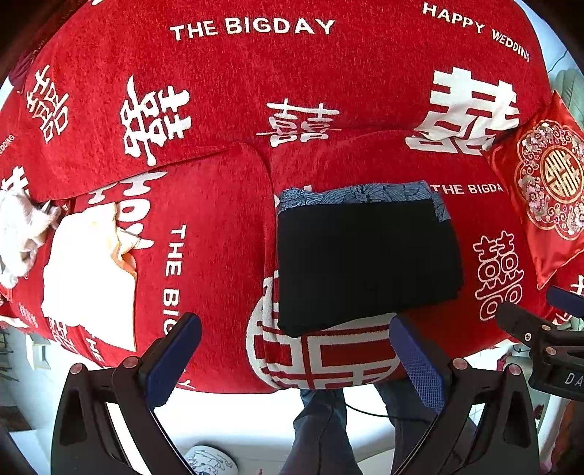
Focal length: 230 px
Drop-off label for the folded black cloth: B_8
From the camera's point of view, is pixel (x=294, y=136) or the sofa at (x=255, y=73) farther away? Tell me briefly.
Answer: Looks like pixel (x=294, y=136).
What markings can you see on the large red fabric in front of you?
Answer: It has white Chinese-style characters and English words such as "THE BIGDAY" printed on it.
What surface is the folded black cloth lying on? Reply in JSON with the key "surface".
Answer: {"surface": "red printed fabric cover"}
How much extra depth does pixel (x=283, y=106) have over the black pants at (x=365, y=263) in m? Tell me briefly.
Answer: Close to 0.105 metres.
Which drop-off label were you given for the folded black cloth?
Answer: B_8
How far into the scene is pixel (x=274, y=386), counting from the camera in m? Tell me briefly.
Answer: It's about 0.356 metres away.
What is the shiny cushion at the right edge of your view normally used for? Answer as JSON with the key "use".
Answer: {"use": "resting or leaning on, and decoration"}
